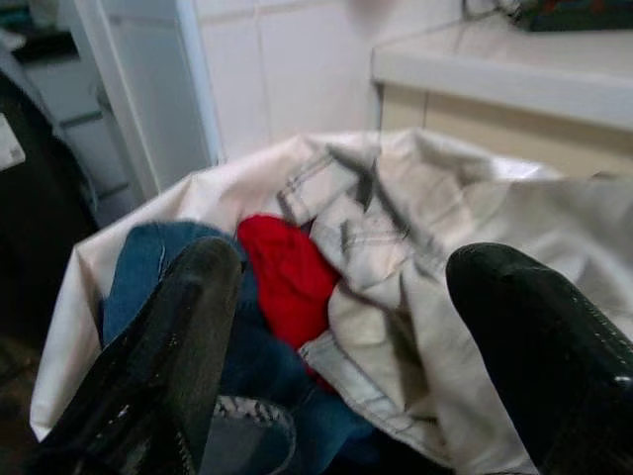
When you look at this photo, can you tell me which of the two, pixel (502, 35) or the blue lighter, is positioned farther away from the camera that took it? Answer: I can't see the blue lighter here.
Need the farther of pixel (621, 322) and pixel (305, 186) from the camera. Answer: Pixel (305, 186)
Pixel (16, 151) closer than 9 inches to the lens? Answer: No
Compute the depth of the red cloth in camera coordinates. No need to be exact. Answer: Approx. 13 inches
